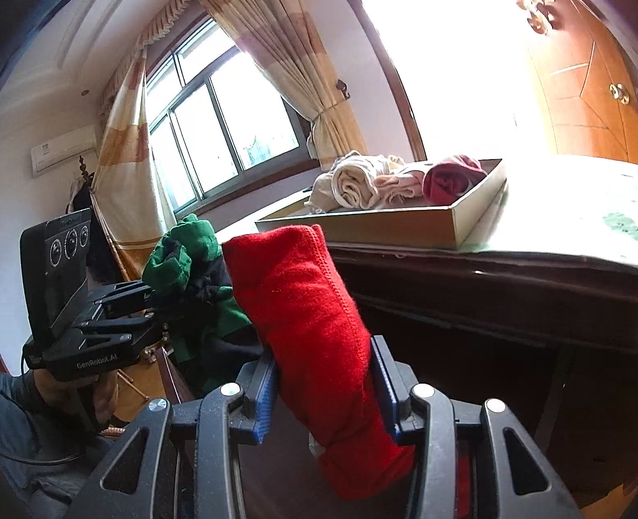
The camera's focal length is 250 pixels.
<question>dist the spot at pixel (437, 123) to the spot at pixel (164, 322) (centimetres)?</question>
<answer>approximately 124.7cm</answer>
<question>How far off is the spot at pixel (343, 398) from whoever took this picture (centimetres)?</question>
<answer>approximately 8.3cm</answer>
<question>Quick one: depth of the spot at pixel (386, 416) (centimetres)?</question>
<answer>approximately 7.1cm</answer>
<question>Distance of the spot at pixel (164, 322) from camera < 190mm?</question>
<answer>yes</answer>
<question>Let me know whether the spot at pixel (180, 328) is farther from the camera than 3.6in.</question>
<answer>yes</answer>
